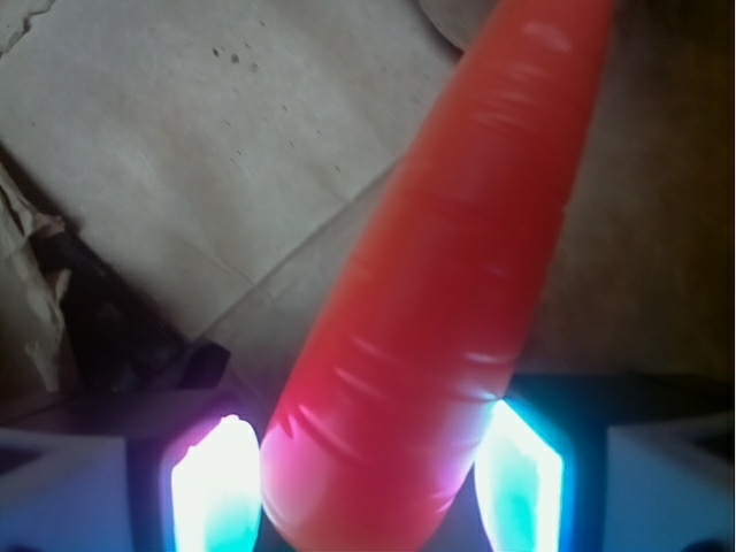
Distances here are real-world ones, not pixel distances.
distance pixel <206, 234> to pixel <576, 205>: 0.095 m
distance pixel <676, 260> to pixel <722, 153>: 0.034 m
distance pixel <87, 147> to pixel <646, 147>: 0.139 m
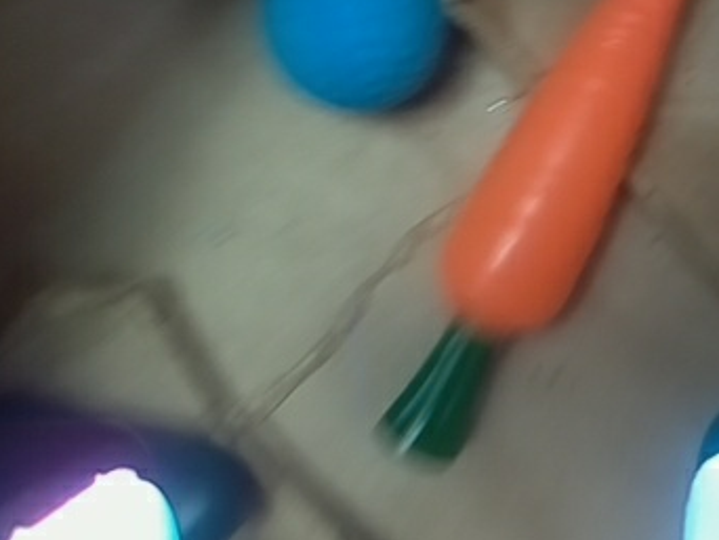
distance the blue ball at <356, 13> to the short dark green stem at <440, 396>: 0.081 m
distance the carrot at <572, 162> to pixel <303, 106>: 0.064 m
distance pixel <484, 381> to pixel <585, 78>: 0.070 m
